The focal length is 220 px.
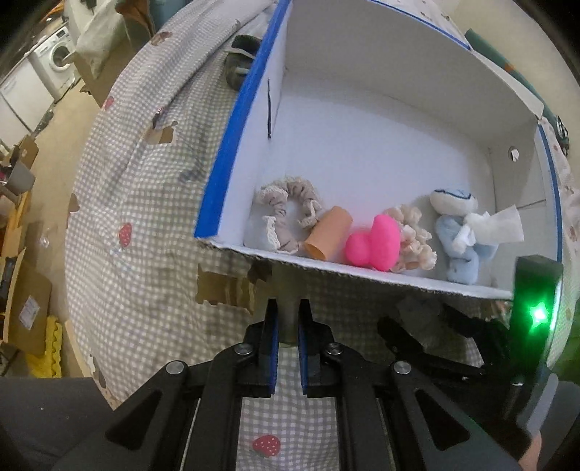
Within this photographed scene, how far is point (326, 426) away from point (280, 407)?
0.140 feet

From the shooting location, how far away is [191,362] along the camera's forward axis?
150 millimetres

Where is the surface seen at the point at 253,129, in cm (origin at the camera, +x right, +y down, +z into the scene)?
(-1.9, -6.6, 11.2)

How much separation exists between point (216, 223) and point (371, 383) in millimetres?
81

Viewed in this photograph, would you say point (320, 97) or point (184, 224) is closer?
point (184, 224)

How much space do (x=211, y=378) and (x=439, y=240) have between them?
0.750 feet

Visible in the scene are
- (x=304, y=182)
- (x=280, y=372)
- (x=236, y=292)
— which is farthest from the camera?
(x=304, y=182)

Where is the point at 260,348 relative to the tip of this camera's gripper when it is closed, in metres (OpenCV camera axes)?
(-0.010, 0.005, -0.050)

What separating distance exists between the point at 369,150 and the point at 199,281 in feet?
0.677

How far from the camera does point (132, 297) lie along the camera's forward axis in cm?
16.3

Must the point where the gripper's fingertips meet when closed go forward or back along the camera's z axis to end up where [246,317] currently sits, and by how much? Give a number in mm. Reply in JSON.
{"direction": "forward", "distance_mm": 36}

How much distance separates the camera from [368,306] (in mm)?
161

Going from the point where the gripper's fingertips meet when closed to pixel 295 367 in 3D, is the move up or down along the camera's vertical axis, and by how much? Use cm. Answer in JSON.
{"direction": "down", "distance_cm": 5.8}

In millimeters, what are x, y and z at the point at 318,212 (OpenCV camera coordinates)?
(27, -30, 194)

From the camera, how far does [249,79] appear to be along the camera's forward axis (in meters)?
0.084

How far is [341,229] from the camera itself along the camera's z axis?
0.180 metres

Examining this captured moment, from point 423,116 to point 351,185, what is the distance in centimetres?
16.1

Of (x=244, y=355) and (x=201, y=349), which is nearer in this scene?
(x=244, y=355)

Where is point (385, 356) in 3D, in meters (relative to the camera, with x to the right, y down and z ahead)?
(0.078, 0.089, 0.152)

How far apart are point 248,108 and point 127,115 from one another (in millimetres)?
240

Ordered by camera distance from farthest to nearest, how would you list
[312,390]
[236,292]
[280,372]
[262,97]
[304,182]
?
[304,182] > [236,292] > [280,372] > [262,97] > [312,390]

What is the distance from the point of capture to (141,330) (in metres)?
0.154

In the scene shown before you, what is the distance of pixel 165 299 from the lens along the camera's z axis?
16.8 centimetres

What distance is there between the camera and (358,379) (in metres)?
0.061

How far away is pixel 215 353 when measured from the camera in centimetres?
15.5

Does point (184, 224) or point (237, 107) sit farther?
point (184, 224)

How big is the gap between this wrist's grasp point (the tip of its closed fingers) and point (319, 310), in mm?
31
